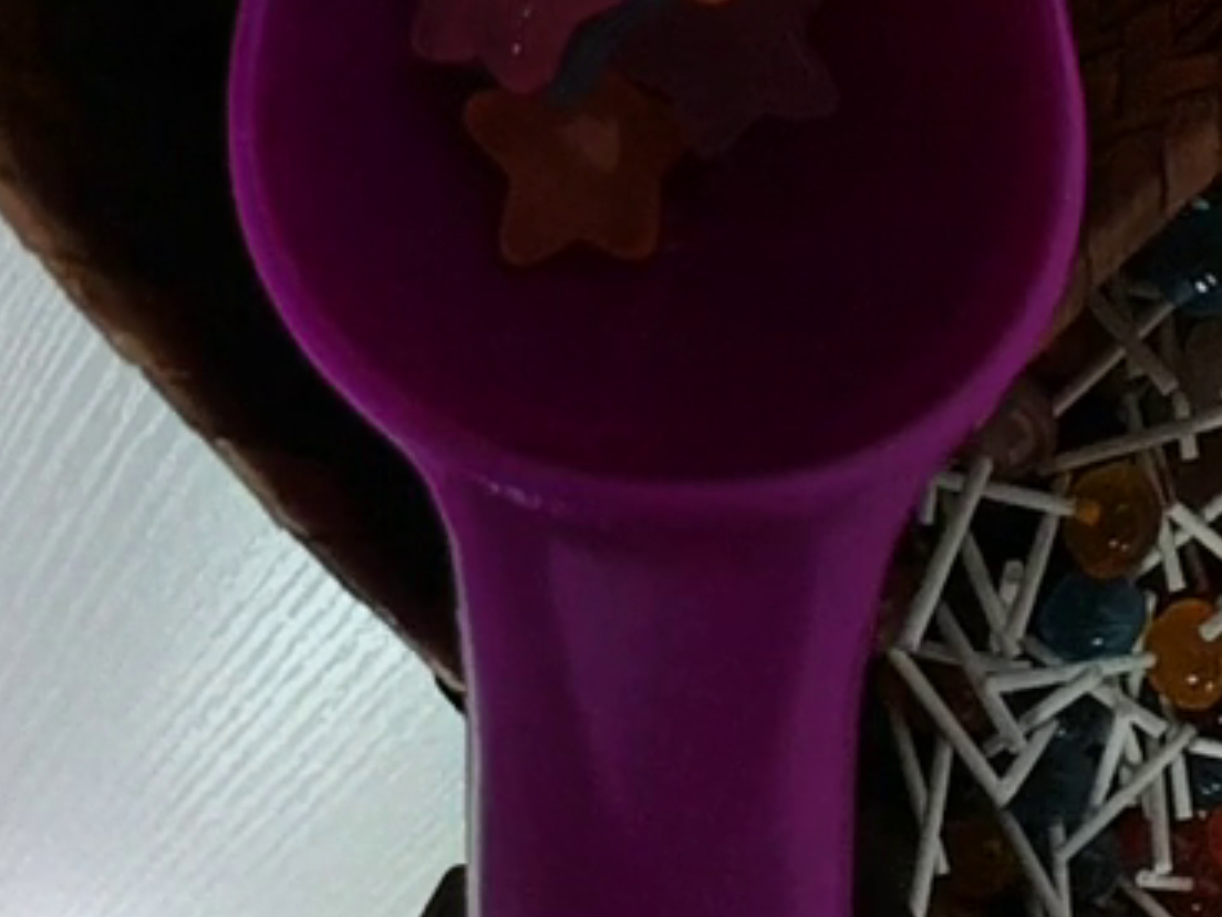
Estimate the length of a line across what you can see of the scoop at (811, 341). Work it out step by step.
Real span ~ 4.3 cm
Endpoints: (371, 415), (1053, 301)
Apparent span = sqrt((1053 - 371)**2 + (415 - 301)**2) = 691 px
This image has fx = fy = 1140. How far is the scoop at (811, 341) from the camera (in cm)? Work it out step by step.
Distance from the camera = focal length * real span / apparent span = 1140 * 4.3 / 691 = 7.1 cm
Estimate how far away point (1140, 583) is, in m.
0.15
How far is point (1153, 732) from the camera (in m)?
0.15
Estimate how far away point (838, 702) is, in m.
0.06
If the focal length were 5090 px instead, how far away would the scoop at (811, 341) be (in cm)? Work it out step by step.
Distance from the camera = focal length * real span / apparent span = 5090 * 4.3 / 691 = 31.7 cm
